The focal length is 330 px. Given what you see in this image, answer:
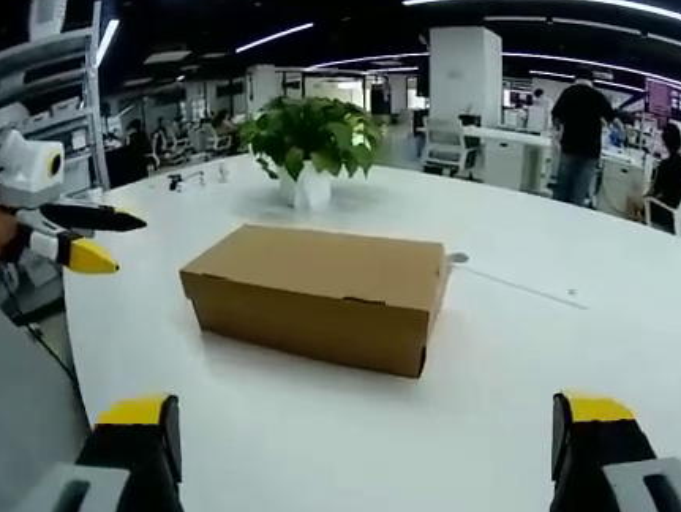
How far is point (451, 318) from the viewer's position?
1.361 ft

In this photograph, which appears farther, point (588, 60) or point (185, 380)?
point (588, 60)

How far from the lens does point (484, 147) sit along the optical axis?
2.984m

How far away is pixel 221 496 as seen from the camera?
0.680 ft

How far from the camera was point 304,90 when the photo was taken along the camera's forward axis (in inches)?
226.58

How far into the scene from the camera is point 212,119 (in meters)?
5.776

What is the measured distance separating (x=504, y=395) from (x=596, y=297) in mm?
282

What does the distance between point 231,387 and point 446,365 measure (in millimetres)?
234

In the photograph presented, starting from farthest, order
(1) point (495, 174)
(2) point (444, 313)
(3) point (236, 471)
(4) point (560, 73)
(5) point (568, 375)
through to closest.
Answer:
(4) point (560, 73) → (1) point (495, 174) → (2) point (444, 313) → (5) point (568, 375) → (3) point (236, 471)

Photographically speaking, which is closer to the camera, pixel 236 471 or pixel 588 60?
pixel 236 471

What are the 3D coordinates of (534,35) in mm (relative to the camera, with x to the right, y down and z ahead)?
(3397, -3982, 4228)

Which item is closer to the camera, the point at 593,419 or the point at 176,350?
the point at 593,419

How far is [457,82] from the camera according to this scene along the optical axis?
4.889 metres

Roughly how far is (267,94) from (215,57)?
1.452m

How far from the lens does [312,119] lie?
732mm

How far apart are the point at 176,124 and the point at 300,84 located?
2.617 m

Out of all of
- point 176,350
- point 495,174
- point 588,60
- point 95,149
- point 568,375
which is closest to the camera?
point 568,375

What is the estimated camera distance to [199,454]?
0.245 m

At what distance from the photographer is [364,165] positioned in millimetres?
783

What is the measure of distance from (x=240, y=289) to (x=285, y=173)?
54.5cm

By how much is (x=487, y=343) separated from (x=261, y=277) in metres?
0.274

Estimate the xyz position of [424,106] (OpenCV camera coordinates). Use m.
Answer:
(1.477, -2.703, 5.443)

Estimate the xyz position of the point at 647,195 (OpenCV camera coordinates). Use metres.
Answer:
(2.376, -0.478, 1.738)
